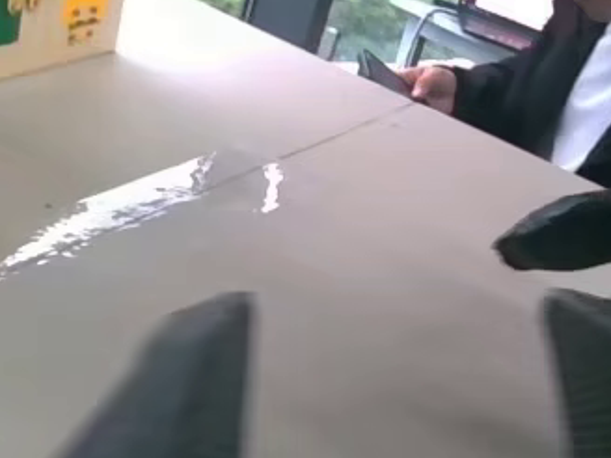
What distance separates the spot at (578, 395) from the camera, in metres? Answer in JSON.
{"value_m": 0.094}
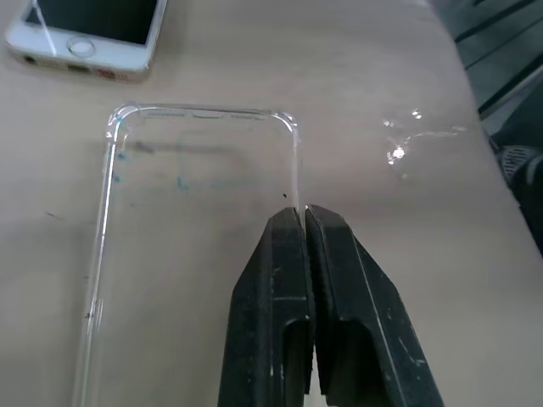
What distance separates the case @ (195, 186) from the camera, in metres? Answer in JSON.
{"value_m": 0.119}
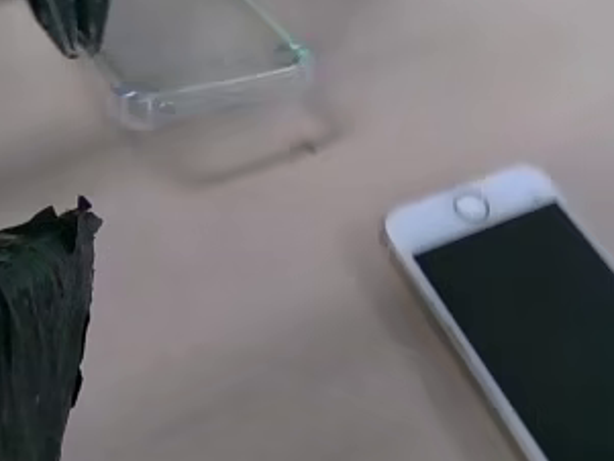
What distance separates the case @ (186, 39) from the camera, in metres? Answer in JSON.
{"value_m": 0.250}
